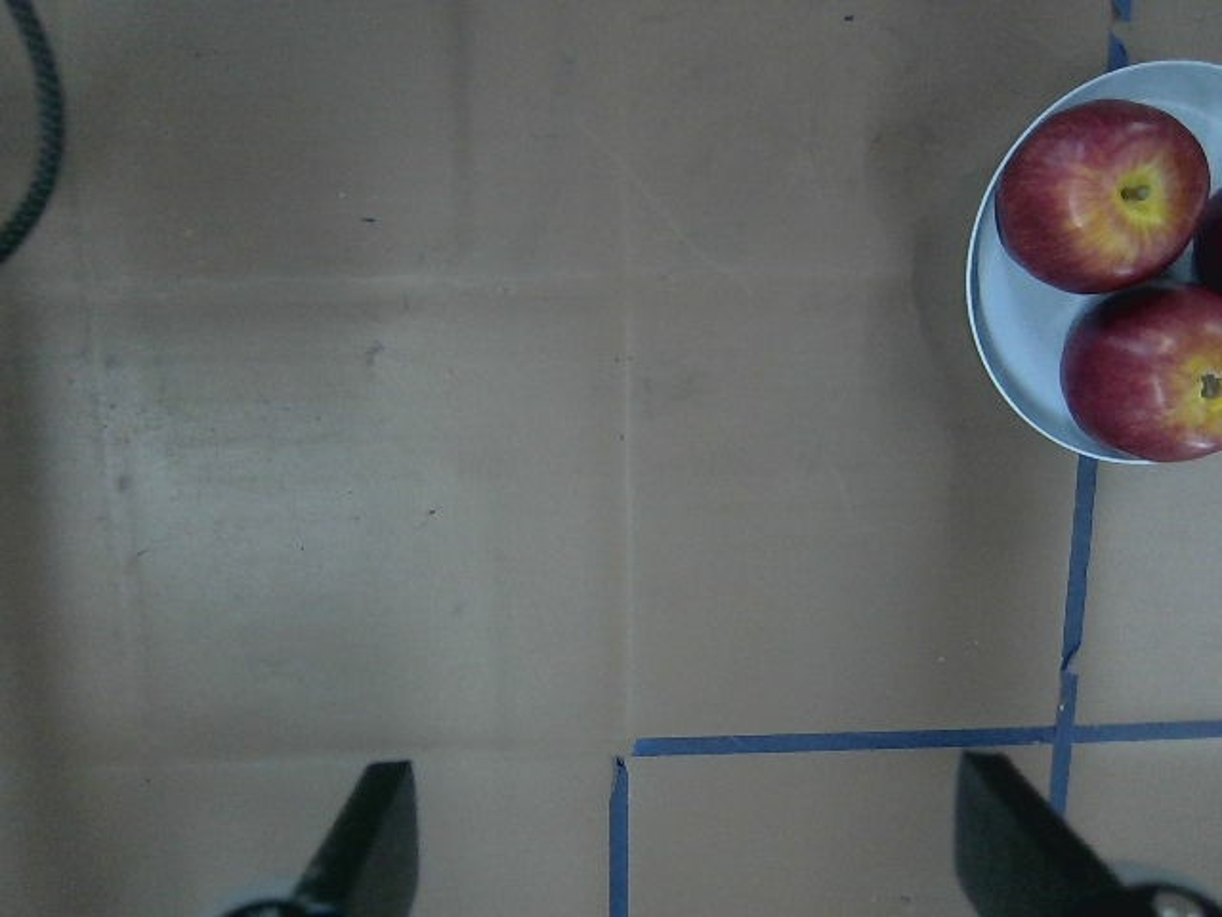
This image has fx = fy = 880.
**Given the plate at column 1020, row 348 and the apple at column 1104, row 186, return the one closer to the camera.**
the apple

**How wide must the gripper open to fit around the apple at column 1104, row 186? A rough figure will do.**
about 8 centimeters

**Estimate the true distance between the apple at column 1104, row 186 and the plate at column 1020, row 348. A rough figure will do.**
about 9 centimeters

